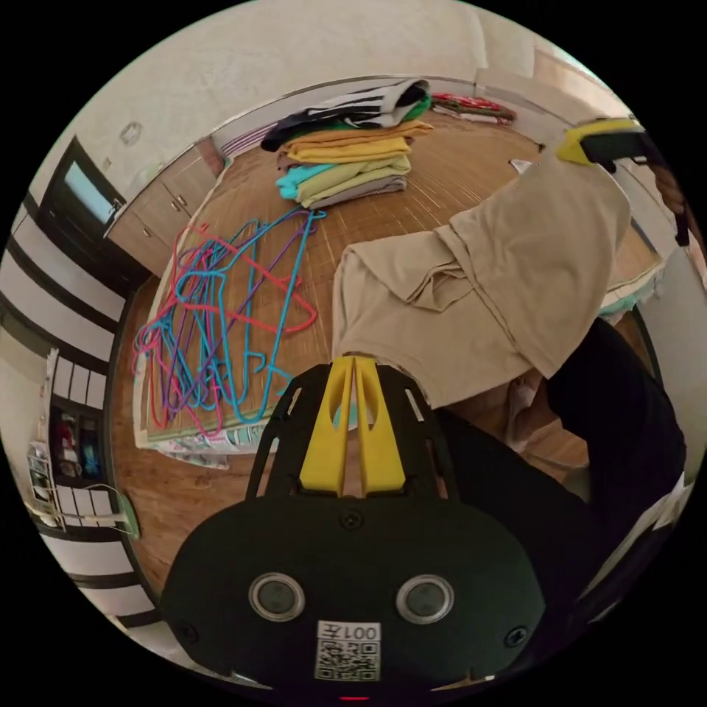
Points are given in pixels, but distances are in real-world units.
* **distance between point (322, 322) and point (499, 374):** 25.3 centimetres
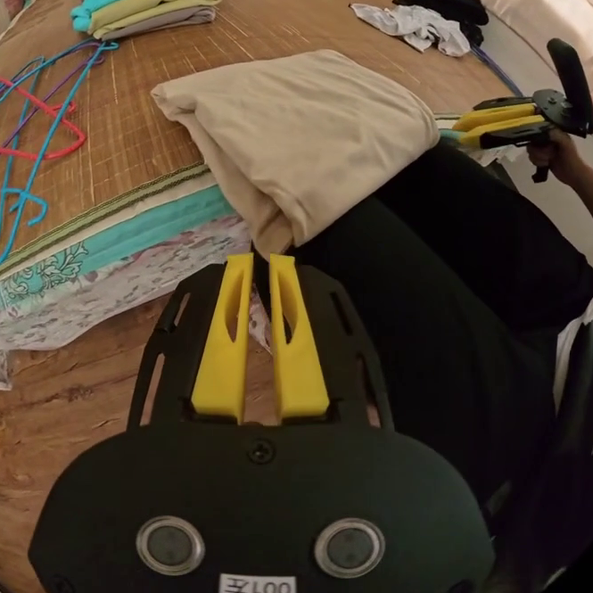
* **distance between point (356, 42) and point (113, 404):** 123.2 centimetres
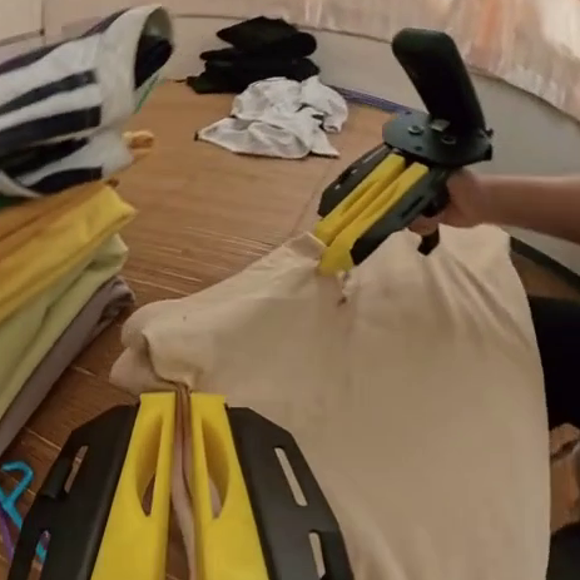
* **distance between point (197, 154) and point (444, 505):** 73.4 centimetres
